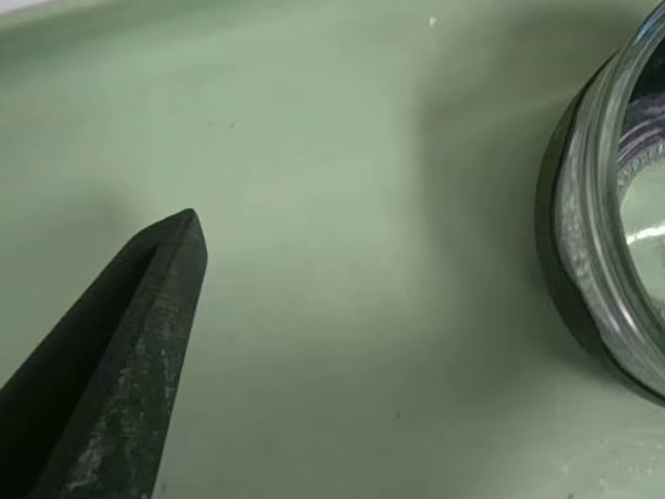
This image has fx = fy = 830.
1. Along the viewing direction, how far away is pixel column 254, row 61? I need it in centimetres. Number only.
16.8
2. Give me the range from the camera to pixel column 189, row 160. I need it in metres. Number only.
0.165
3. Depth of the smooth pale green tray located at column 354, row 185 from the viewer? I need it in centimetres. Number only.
16.5
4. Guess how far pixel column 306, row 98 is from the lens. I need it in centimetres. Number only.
16.7
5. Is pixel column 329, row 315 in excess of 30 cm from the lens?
No.
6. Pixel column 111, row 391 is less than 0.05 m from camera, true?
No.
